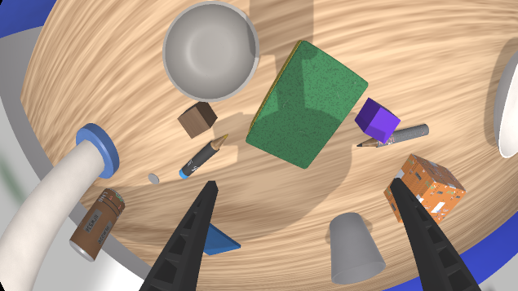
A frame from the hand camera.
The gripper must shift which way to line up with the marker at <201, 156>, left or right? Return JSON.
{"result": "left"}
Closer to the TCP: the cube at <377, 121> or the bowl at <210, 51>? Return JSON.
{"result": "cube"}
How far to the side of the end effector does the block at <197, 119> lie in metres? Return JSON. Use signs: + is left.
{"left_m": 0.091}
Say which of the sponge at <304, 105> and the surface at <415, 77> is closer to the gripper's fingertips. Return JSON.
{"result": "sponge at <304, 105>"}
